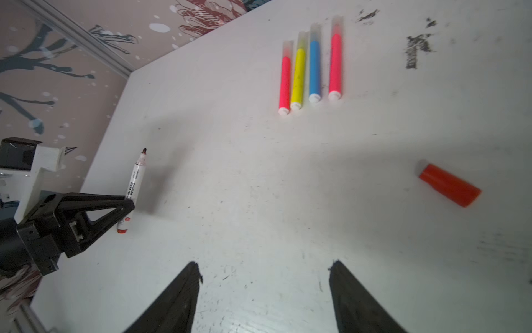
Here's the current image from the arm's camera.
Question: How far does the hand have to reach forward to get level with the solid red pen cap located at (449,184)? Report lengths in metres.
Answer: Counting only the direction the gripper points, the solid red pen cap located at (449,184) is ahead of the jaw tips by 0.069 m.

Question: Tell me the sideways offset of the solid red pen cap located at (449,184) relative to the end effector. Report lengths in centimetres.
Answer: Measured sideways from the fingers, the position of the solid red pen cap located at (449,184) is 15.7 cm right.

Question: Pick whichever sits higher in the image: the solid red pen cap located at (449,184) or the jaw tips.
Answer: In the image, the solid red pen cap located at (449,184) appears higher than the jaw tips.

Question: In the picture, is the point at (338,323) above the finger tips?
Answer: No.

